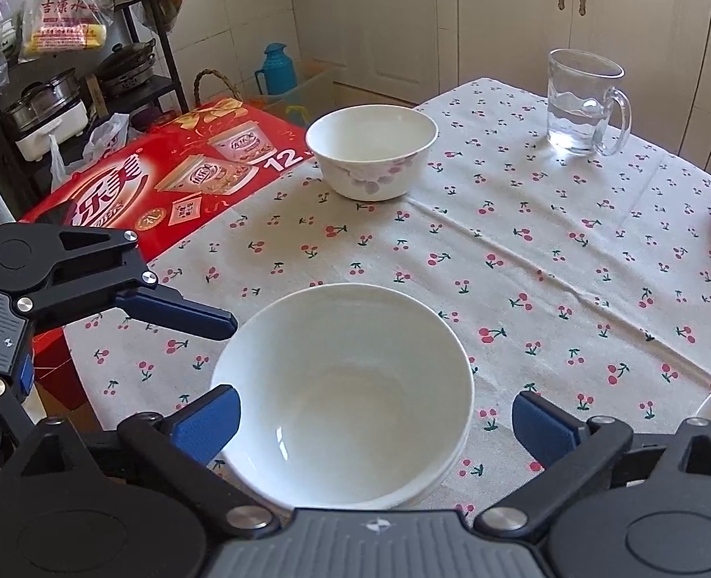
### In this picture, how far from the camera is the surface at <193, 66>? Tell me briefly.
From the viewpoint of this photo, the surface at <193, 66> is 148.7 centimeters away.

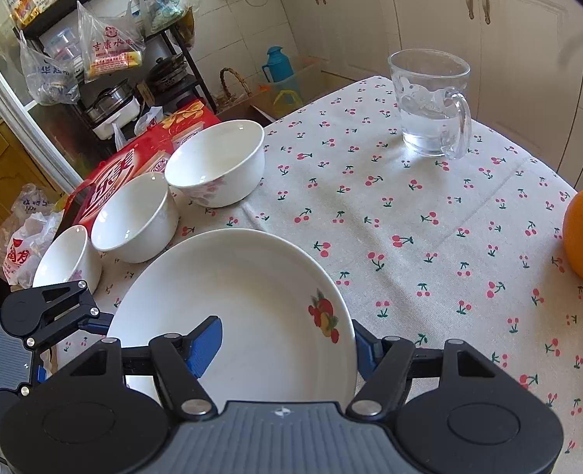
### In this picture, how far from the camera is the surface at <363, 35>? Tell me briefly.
From the viewpoint of this photo, the surface at <363, 35> is 108.2 centimeters away.

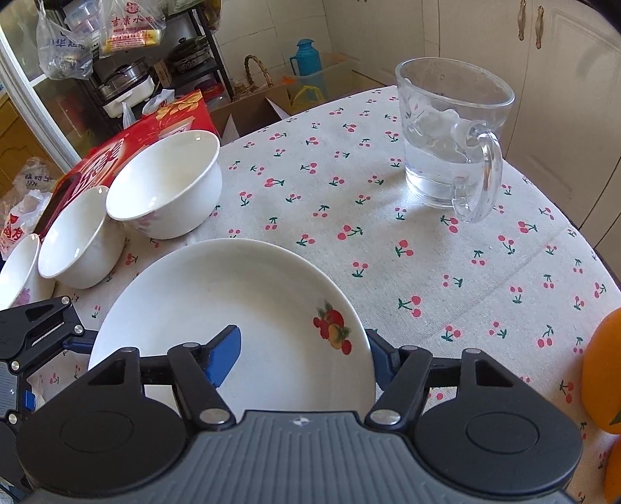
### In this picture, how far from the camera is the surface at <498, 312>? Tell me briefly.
From the viewpoint of this photo, the surface at <498, 312> is 15.3 centimeters away.

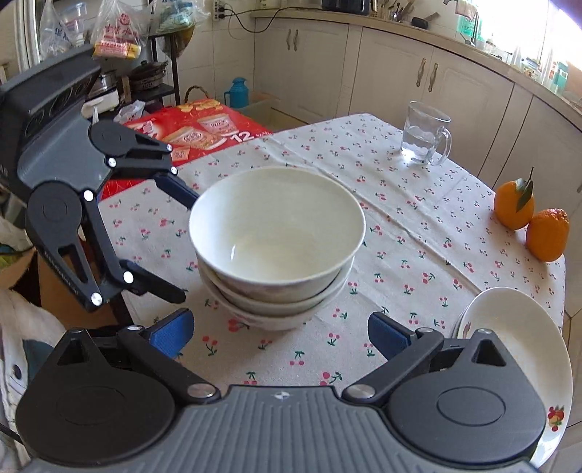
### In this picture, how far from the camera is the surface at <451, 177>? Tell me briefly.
From the viewpoint of this photo, the surface at <451, 177> is 40.8 centimeters away.

